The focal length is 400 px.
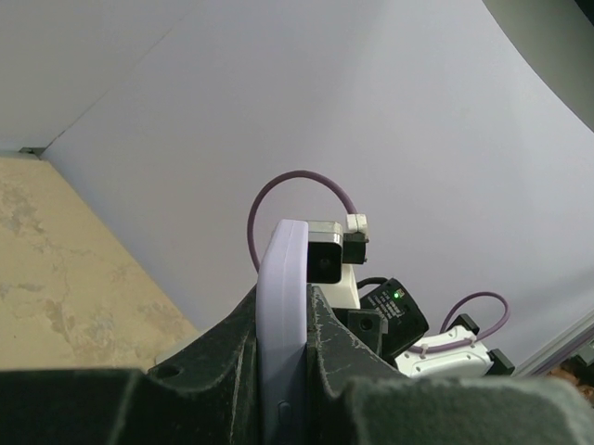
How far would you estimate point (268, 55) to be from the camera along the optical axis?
2.753ft

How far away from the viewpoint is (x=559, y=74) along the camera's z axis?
206.0 cm

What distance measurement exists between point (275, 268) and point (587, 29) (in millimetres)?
2676

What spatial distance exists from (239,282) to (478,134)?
0.596 meters

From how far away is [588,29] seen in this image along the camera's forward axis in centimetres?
203.9

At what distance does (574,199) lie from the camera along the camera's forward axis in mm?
807

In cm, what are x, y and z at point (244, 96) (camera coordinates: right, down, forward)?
(-11.0, -26.6, 84.9)

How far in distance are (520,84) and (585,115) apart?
1.693m

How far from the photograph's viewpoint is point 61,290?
0.617 m

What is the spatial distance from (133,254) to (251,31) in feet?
1.763

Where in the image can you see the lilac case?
(281, 307)

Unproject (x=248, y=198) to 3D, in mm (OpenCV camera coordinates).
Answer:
(-104, -51, 863)

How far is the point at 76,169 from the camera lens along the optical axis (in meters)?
0.885

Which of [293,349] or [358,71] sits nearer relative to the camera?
[293,349]

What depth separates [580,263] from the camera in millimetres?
810

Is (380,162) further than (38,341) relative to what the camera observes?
Yes

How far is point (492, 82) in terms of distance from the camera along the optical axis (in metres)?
0.811

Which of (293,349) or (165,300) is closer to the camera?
(293,349)
